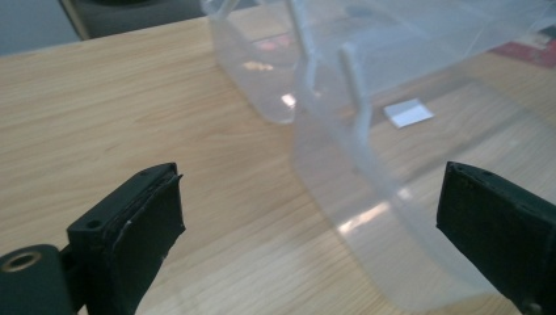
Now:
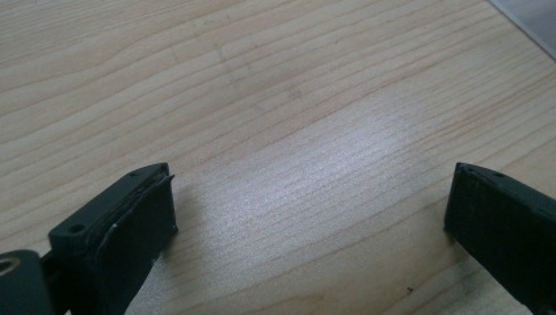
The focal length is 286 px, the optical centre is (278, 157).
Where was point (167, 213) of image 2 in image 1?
on the gripper
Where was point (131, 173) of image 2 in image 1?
on the gripper
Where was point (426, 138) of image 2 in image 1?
out of view
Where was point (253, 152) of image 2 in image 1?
out of view
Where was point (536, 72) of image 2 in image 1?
[370, 299]
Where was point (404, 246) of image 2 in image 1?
out of view
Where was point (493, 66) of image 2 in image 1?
[346, 295]
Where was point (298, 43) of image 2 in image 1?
[227, 284]
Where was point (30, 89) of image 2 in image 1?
out of view
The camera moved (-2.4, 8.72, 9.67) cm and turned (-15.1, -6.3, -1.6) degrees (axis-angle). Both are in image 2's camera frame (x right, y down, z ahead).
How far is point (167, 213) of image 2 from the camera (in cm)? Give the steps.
Match in image 1: it moves with the camera, so can't triangulate
Depth: about 8.3 cm
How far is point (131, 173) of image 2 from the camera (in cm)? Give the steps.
Match in image 1: it moves with the camera, so can't triangulate
Depth: about 7.9 cm
